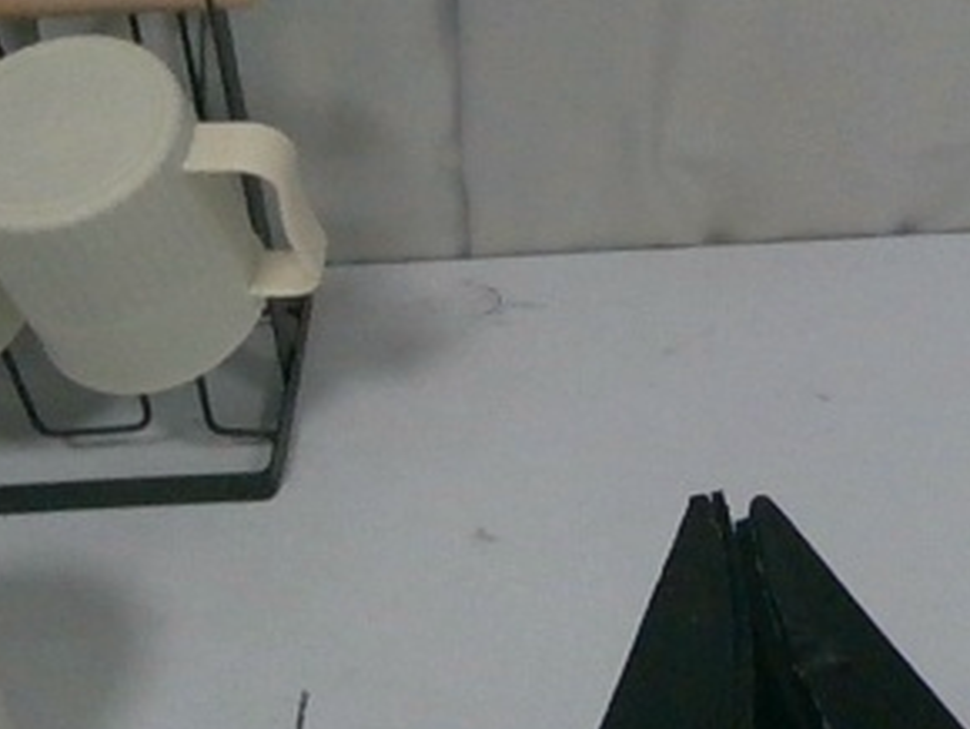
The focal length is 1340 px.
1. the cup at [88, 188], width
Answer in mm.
83 millimeters.
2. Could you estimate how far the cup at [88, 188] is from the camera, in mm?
375 millimeters.
